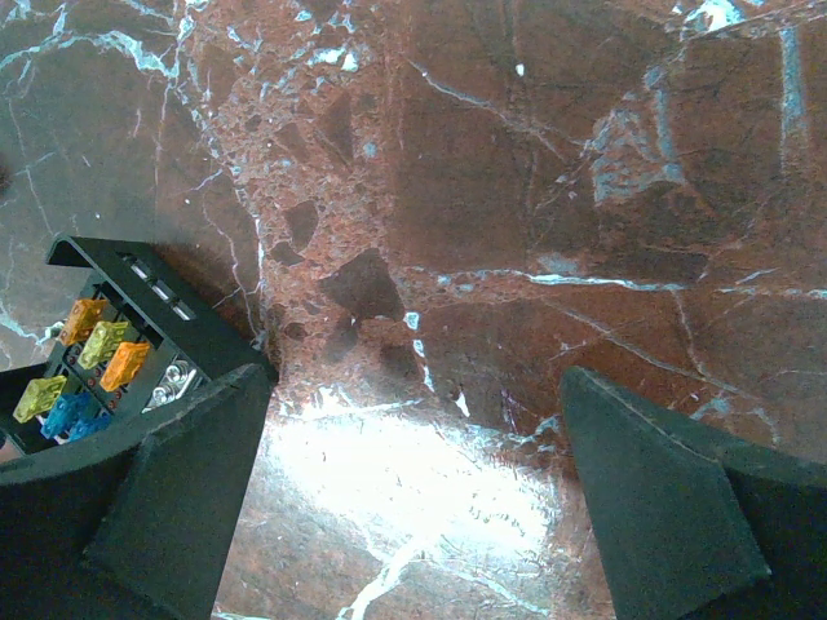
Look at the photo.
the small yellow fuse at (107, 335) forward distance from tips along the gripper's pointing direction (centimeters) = 2.3
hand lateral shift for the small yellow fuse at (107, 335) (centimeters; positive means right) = -10.0
